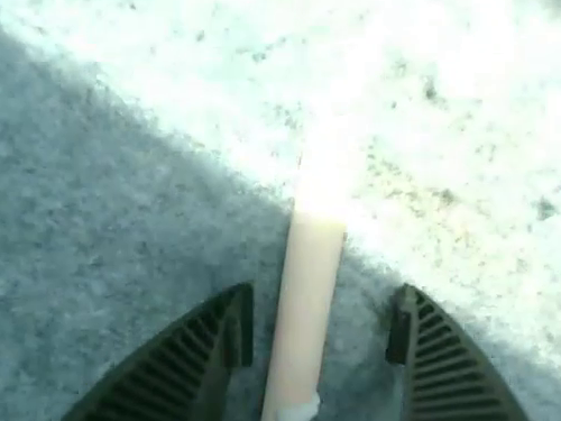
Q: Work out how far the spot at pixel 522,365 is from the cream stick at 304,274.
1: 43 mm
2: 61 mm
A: 2: 61 mm
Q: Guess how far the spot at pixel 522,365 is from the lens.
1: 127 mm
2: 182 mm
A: 1: 127 mm
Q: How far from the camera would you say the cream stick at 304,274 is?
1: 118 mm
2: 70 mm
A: 1: 118 mm
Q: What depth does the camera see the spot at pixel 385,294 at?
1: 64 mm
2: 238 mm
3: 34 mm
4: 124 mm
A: 4: 124 mm
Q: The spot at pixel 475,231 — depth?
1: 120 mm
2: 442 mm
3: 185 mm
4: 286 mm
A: 1: 120 mm
